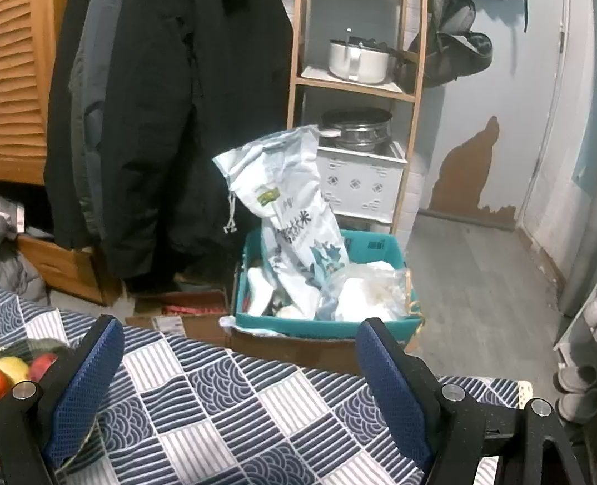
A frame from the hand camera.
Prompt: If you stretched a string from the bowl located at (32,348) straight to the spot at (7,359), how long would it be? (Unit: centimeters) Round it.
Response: Roughly 5 centimeters in a straight line.

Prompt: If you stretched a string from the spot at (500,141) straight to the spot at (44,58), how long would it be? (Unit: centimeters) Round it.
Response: Roughly 182 centimeters in a straight line.

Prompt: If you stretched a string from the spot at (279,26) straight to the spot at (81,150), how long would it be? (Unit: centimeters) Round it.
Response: Roughly 57 centimeters in a straight line.

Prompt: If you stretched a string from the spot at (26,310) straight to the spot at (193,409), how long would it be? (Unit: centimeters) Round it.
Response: Roughly 35 centimeters in a straight line.

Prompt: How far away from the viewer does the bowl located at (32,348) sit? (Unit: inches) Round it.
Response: Roughly 15 inches from the viewpoint.

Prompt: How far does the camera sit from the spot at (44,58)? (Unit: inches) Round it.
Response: Its depth is about 20 inches.

